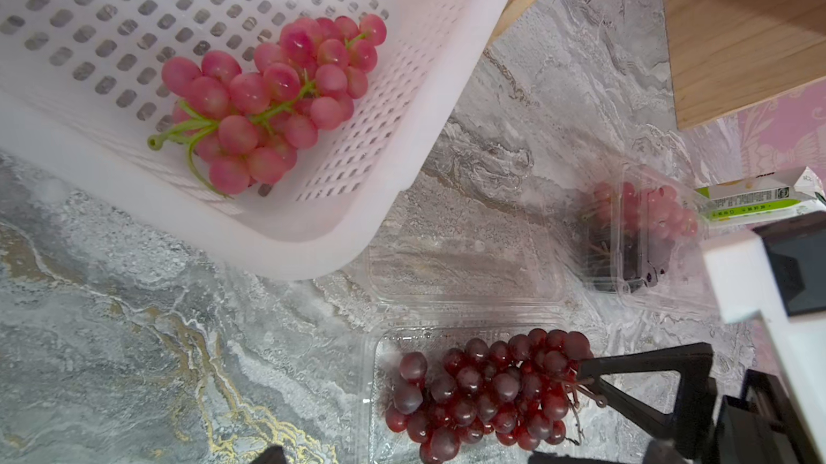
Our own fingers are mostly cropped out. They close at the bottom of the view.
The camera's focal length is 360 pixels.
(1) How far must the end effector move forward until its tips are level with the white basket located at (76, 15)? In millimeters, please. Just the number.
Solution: 154
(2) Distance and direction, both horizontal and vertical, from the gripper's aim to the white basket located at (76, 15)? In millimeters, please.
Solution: left by 199, up by 108
